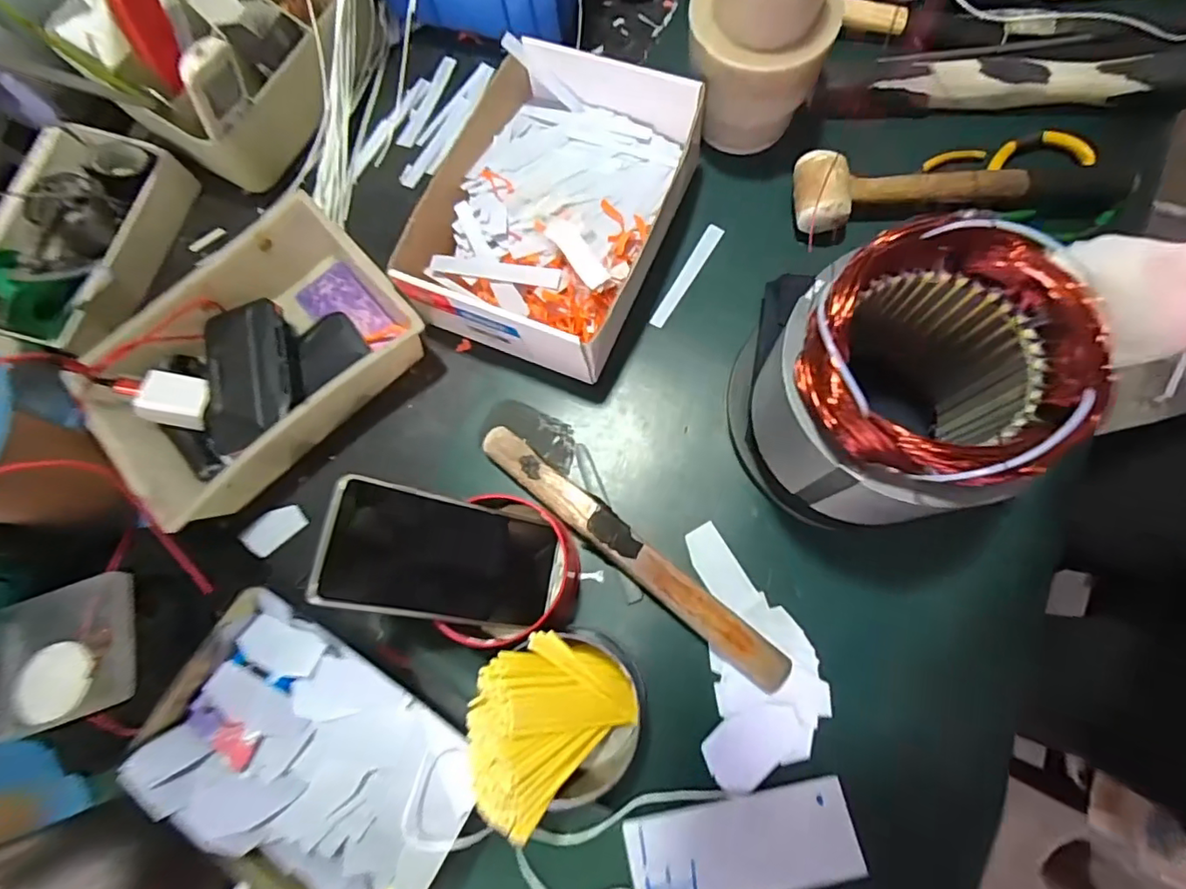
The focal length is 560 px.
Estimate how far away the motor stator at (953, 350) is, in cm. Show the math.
Edges: (751, 389), (1112, 386)
Physical span ~ 22.7 cm
Apparent span = sqrt((1112 - 751)**2 + (389 - 386)**2) = 361 px
Distance = focal length * physical span / apparent span = 560 * 22.7 / 361 = 35.2 cm
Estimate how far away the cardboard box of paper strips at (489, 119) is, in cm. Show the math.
Edges: (617, 61), (484, 347)
Physical span ~ 26.5 cm
Apparent span = sqrt((617 - 484)**2 + (347 - 61)**2) = 315 px
Distance = focal length * physical span / apparent span = 560 * 26.5 / 315 = 47.1 cm
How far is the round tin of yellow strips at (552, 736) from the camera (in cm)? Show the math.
Edges: (619, 660), (477, 811)
Physical span ~ 13.4 cm
Apparent span = sqrt((619 - 477)**2 + (811 - 660)**2) = 207 px
Distance = focal length * physical span / apparent span = 560 * 13.4 / 207 = 36.3 cm
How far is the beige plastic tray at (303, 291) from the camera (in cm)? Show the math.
Edges: (112, 464), (374, 261)
Physical span ~ 27.6 cm
Apparent span = sqrt((374 - 112)**2 + (464 - 261)**2) = 331 px
Distance = focal length * physical span / apparent span = 560 * 27.6 / 331 = 46.7 cm
